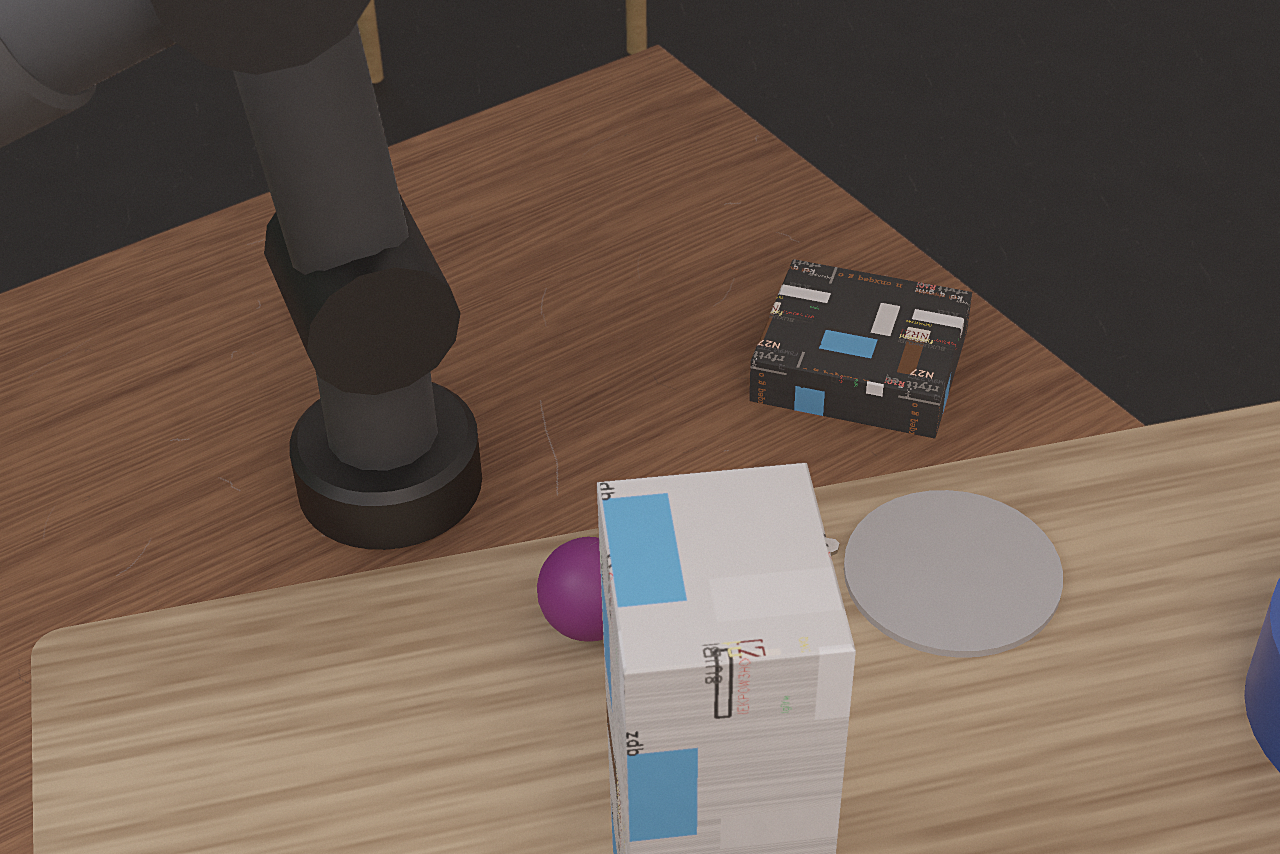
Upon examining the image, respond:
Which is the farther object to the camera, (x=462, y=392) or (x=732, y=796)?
(x=462, y=392)

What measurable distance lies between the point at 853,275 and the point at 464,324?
7.54 inches

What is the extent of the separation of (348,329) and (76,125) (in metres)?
2.032

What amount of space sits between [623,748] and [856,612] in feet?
0.818

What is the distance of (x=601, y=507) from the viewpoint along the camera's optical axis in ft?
1.868

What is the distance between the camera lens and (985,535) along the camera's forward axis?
819 millimetres

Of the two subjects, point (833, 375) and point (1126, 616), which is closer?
point (1126, 616)

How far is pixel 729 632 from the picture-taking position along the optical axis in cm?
53.3

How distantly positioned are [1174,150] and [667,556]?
2148mm

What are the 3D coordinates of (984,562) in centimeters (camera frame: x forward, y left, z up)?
(80.7, -14.7, -5.8)

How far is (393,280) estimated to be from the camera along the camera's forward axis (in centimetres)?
73.2

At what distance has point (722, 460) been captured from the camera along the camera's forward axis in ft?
2.825

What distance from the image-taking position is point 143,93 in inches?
105.39

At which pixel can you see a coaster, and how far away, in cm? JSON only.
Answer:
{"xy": [953, 573], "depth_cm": 80.3}

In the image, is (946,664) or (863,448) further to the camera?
(863,448)

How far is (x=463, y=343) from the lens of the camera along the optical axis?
3.028ft

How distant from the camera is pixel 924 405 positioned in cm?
85.7

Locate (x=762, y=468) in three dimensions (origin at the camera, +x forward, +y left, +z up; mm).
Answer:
(580, -37, -13)
